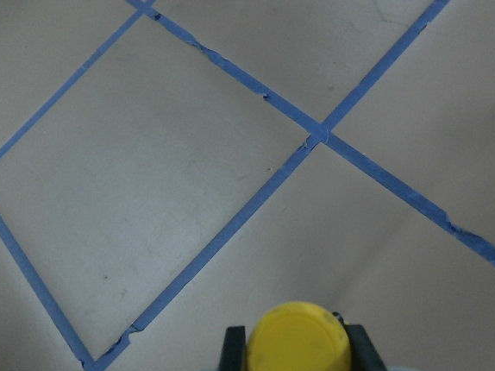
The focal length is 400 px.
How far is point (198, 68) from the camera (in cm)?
35.3
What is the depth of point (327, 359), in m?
0.138
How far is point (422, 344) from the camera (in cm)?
23.4
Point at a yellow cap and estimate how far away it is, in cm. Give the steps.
Position in the image: (298, 344)
Endpoints: (247, 358), (350, 358)
Span in the image = 350 - 247 = 103 px
Physical span: about 3.6 cm
Depth = focal length * physical span / span in the image = 400 * 3.6 / 103 = 14.0 cm
